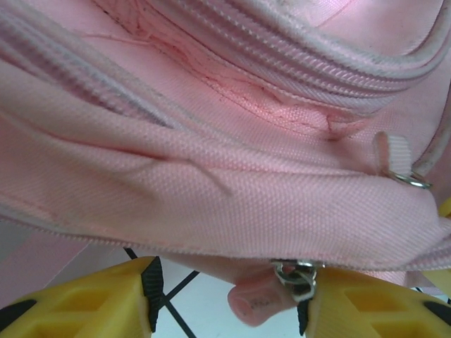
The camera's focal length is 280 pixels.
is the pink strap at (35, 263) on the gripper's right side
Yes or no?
No
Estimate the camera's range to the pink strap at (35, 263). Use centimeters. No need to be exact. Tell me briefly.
Close to 16 cm.
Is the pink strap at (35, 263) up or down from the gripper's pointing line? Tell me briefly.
Move down.
